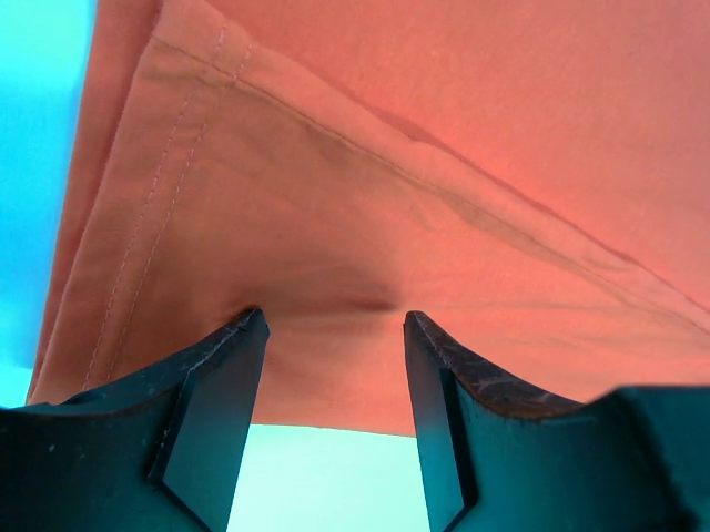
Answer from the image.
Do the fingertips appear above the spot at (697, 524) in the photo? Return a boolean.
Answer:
True
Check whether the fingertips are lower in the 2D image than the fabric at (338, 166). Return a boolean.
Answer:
True
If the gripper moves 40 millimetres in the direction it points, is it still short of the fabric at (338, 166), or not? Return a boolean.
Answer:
False
